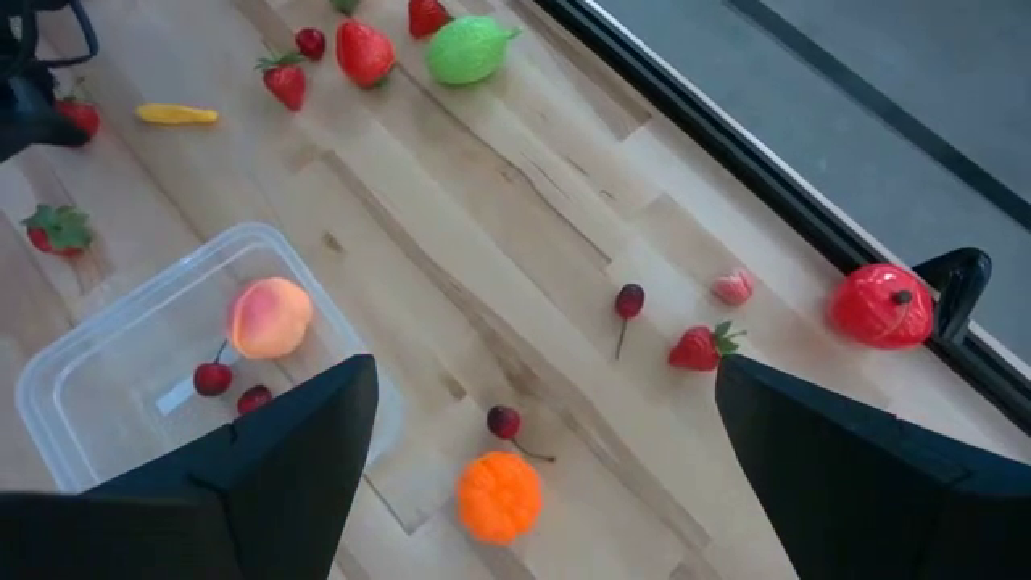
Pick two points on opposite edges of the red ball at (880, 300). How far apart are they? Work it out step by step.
Real size ~ 5.6 cm
Edges: (880, 265), (880, 348)
Size in the image = 348 - 265 = 83 px
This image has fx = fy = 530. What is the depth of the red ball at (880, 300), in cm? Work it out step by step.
Depth = focal length * real size / size in the image = 530 * 5.6 / 83 = 35.8 cm
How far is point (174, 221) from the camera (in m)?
0.398
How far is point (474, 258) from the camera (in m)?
0.395
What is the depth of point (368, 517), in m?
0.336
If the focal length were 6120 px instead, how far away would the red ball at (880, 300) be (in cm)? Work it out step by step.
Depth = focal length * real size / size in the image = 6120 * 5.6 / 83 = 412.9 cm
